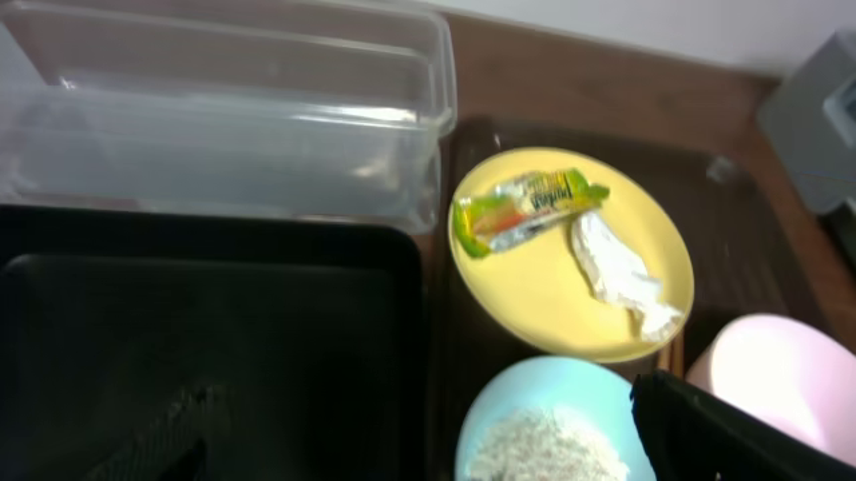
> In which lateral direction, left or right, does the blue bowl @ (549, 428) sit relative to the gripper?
right
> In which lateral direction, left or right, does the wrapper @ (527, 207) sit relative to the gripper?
right
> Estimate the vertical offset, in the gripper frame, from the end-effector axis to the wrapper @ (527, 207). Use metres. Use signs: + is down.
0.053
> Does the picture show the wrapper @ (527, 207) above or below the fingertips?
above
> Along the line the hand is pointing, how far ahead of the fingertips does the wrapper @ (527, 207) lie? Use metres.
0.244
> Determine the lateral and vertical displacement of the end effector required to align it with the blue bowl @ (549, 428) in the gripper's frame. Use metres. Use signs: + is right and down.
[0.070, 0.140]
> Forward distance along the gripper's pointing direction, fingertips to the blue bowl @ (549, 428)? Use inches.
4.4
